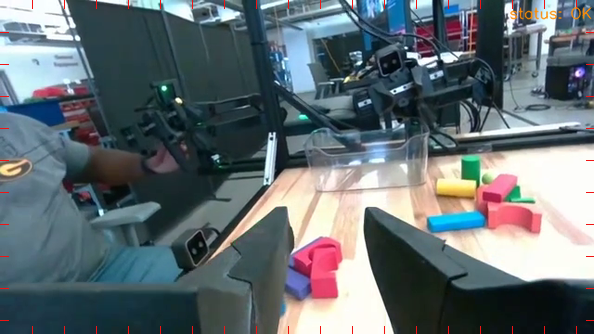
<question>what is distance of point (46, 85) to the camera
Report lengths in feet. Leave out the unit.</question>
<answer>11.2</answer>
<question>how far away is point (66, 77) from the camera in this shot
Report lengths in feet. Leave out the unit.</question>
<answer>11.8</answer>
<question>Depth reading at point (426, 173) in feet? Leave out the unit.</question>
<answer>2.1</answer>
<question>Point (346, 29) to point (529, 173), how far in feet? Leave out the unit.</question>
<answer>12.6</answer>
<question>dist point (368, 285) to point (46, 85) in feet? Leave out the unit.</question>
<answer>14.4</answer>
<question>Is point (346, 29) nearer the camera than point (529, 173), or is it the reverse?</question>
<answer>point (529, 173)</answer>
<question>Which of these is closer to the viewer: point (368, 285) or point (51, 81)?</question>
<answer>point (368, 285)</answer>
